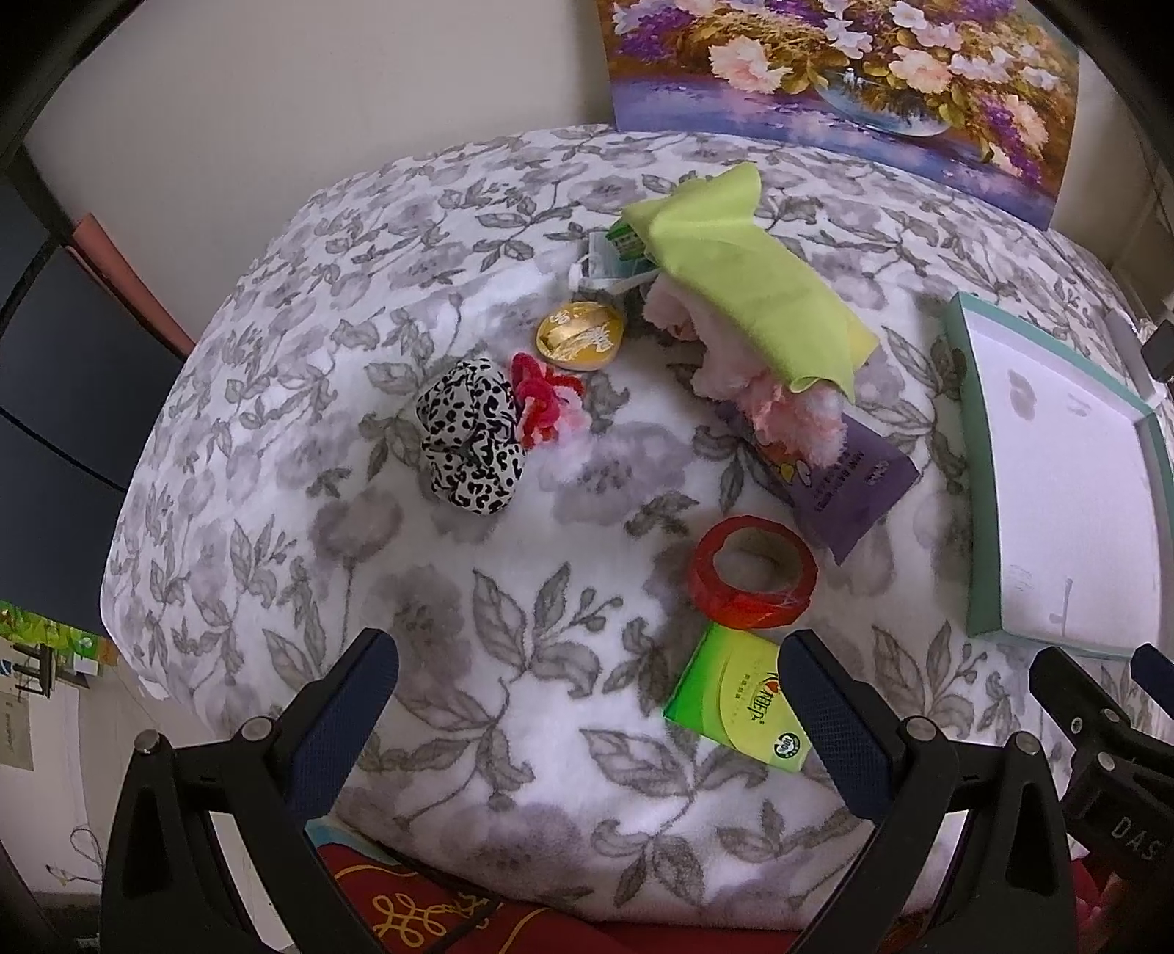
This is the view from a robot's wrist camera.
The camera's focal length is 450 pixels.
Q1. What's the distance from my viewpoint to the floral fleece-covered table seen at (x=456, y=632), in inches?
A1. About 8.4 inches

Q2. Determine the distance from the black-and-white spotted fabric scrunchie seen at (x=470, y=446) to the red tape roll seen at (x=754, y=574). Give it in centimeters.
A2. About 15.0 centimeters

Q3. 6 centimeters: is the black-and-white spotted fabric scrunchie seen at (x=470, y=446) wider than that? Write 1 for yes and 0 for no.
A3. 0

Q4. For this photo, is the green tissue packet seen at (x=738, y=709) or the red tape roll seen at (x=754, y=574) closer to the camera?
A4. The green tissue packet

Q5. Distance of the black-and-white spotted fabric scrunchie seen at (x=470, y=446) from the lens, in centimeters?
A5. About 21.6 centimeters

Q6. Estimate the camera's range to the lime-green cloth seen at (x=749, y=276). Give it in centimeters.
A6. About 15.4 centimeters

